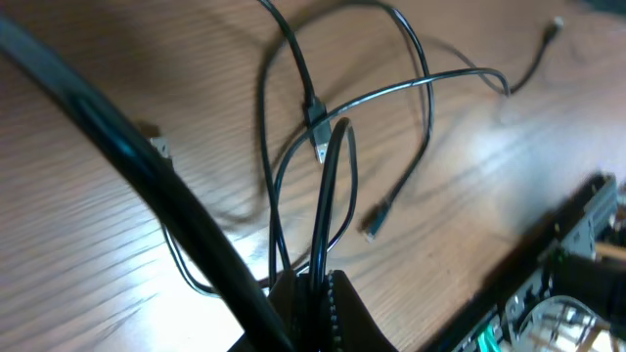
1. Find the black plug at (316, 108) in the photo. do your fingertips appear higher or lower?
lower
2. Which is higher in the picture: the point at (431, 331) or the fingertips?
the fingertips
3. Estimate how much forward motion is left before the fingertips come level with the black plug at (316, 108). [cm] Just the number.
14.6
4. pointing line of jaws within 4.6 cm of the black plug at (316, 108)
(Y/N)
Y
